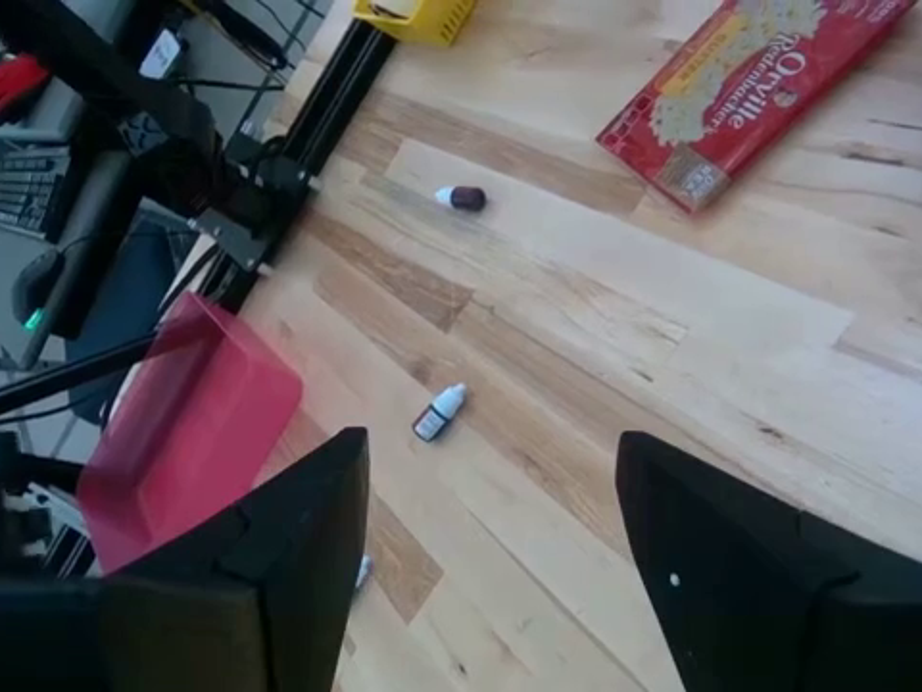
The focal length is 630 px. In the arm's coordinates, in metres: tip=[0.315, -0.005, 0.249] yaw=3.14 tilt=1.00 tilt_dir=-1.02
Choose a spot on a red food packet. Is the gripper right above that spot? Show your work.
Red food packet: at (775, 49)
Where the gripper would land: (814, 572)
Offset right in the picture ≈ 0.051 m, after correcting for the viewing angle (in raw pixels, the point is left of the landing spot)
Offset up in the picture ≈ 0.293 m
Picture right, in the arm's axes = (cos(yaw), sin(yaw)) = (cos(3.14), sin(3.14)) = (-1.000, 0.002)
Picture up, in the arm's axes = (-sin(yaw), cos(yaw)) = (-0.002, -1.000)
Move = offset right × picture right + offset up × picture up = 0.051 × (-1.000, 0.002) + 0.293 × (-0.002, -1.000) = (-0.052, -0.293) m
Goal = tip + move = (0.315, -0.005) + (-0.052, -0.293) = (0.263, -0.298) m
Length of the move = √((-0.052)² + (-0.293)²) = 0.298 m
Lined up (within 0.02 m)? 0.298 ≥ 0.02, so no
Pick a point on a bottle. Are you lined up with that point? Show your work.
Bottle: at (442, 410)
Where the gripper would land: (814, 572)
Offset right in the picture ≈ -0.206 m
Offset up in the picture ≈ 0.122 m
Picture right, in the arm's axes = (cos(yaw), sin(yaw)) = (cos(3.14), sin(3.14)) = (-1.000, 0.002)
Picture up, in the arm's axes = (-sin(yaw), cos(yaw)) = (-0.002, -1.000)
Move = offset right × picture right + offset up × picture up = -0.206 × (-1.000, 0.002) + 0.122 × (-0.002, -1.000) = (0.206, -0.122) m
Goal = tip + move = (0.315, -0.005) + (0.206, -0.122) = (0.521, -0.127) m
Length of the move = √(0.206² + (-0.122)²) = 0.239 m
Lined up (within 0.02 m)? 0.239 ≥ 0.02, so no
